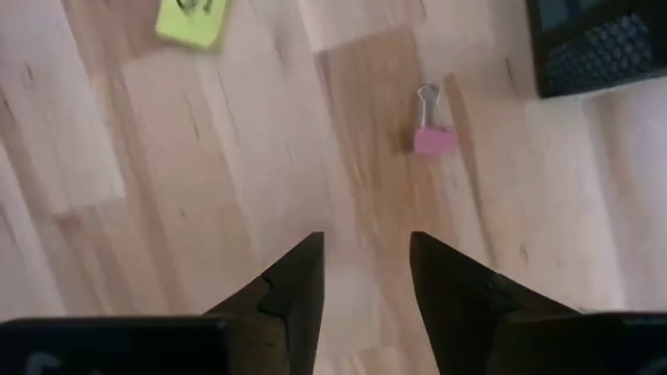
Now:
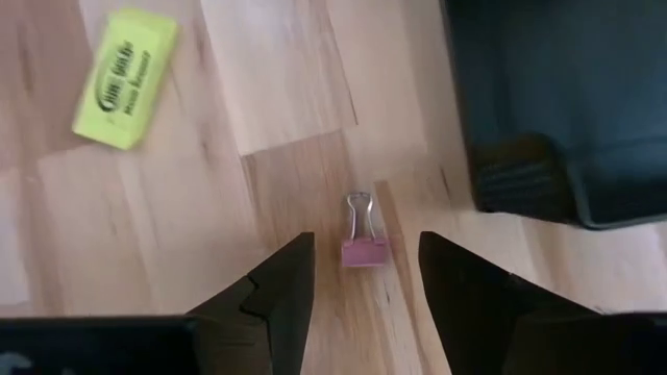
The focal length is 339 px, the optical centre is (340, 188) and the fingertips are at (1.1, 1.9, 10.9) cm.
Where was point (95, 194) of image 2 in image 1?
[177, 98]
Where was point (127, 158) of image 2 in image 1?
[205, 60]
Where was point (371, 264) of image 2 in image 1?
[438, 150]
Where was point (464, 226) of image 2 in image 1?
[527, 114]
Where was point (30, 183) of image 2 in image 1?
[117, 89]
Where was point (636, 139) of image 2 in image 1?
out of view
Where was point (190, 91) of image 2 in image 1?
out of view
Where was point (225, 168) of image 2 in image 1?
[299, 65]
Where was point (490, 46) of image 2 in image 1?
out of view
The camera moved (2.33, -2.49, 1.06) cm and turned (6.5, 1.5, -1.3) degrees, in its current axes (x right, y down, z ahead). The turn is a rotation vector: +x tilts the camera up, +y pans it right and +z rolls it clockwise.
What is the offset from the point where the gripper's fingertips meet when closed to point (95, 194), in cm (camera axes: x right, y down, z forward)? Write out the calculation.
In image 1: (177, 98)
Lens distortion: small
Without the rotation = (177, 98) rotated by (-6.5, -1.5, 1.3) degrees = (172, 134)
Parallax in x = 172 − 95 = 77 px
Pixels from centre = 172 − 340 = -168 px
Depth = (focal length × move right − pixels from centre × move ahead) / parallax = (339 × 2.33 − (-168) × 1.06) / 77 = (789.87 − (-178.08)) / 77 = 967.95 / 77 = 12.6 cm
Right of the camera = (x − centre x) × depth / focal length = (95 − 340) × 12.6 / 339 = -9.1 cm
Down from the camera = (y − centre y) × depth / focal length = (194 − 188) × 12.6 / 339 = 0.2 cm
From the fingertips = (right, down, depth) − fingertips = (-9.1, 0.2, 12.6) − (1.1, 1.9, 10.9) = (-10.2, -1.7, 1.7) cm
Between the fingers? no
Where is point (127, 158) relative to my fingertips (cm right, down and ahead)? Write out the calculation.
In image 1: (205, 60)
Lens distortion: small
Without the rotation = (205, 60) rotated by (-6.5, -1.5, 1.3) degrees = (202, 98)
Parallax in x = 202 − 127 = 75 px
Pixels from centre = 202 − 340 = -138 px
Depth = (focal length × move right − pixels from centre × move ahead) / parallax = (339 × 2.33 − (-138) × 1.06) / 75 = (789.87 − (-146.28)) / 75 = 936.15 / 75 = 12.5 cm
Right of the camera = (x − centre x) × depth / focal length = (127 − 340) × 12.5 / 339 = -7.9 cm
Down from the camera = (y − centre y) × depth / focal length = (158 − 188) × 12.5 / 339 = -1.1 cm
From the fingertips = (right, down, depth) − fingertips = (-7.9, -1.1, 12.5) − (1.1, 1.9, 10.9) = (-9.0, -3.0, 1.6) cm
Between the fingers? no
